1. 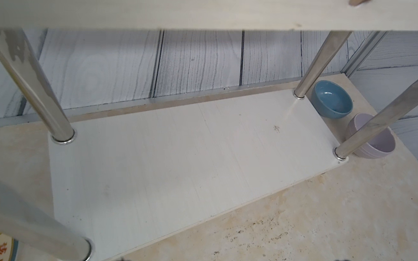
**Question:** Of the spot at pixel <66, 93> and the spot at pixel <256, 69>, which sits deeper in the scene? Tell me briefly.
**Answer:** That would be the spot at pixel <256, 69>.

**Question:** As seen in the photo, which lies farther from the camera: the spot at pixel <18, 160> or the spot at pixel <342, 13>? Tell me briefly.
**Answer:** The spot at pixel <18, 160> sits farther back.

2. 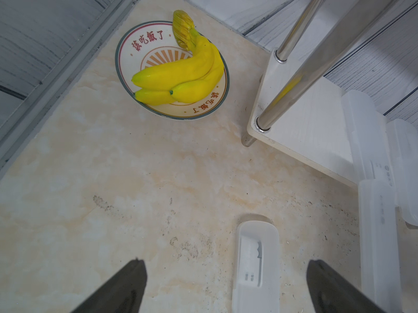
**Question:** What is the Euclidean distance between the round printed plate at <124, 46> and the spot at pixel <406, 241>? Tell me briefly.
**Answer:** About 70.4 centimetres.

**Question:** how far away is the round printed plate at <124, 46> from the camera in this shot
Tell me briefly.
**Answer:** About 32.1 centimetres from the camera.

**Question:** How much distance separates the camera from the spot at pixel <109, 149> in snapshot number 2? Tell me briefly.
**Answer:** It's roughly 28.0 centimetres from the lens.

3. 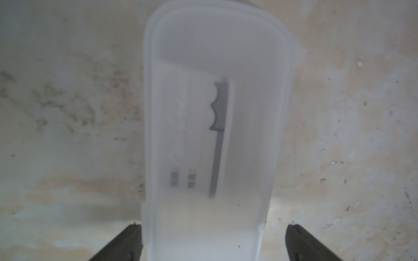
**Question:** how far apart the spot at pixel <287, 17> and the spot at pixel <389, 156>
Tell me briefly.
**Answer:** Somewhere around 12.4 centimetres.

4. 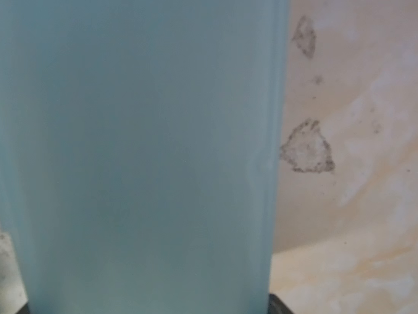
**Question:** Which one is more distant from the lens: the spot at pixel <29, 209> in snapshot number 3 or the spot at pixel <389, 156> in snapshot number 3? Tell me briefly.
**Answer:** The spot at pixel <389, 156> in snapshot number 3 is further away.

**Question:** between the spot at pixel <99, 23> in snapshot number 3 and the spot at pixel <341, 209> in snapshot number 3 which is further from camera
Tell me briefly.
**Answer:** Looks like the spot at pixel <341, 209> in snapshot number 3.

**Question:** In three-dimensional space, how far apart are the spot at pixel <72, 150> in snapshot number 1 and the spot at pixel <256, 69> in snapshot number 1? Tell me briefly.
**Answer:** Looks like 45.1 centimetres.

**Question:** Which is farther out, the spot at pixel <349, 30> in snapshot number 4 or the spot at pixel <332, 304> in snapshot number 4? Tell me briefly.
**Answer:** The spot at pixel <332, 304> in snapshot number 4 is further away.

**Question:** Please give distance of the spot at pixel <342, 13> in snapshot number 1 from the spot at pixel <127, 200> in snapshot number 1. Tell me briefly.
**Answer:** About 29.2 centimetres.

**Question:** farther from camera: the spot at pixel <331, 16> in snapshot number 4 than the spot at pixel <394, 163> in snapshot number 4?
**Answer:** No.

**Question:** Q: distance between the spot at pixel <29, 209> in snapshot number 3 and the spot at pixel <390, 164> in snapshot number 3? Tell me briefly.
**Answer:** That's roughly 24.6 centimetres.

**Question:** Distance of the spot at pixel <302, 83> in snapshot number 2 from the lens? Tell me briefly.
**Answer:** 19.5 centimetres.

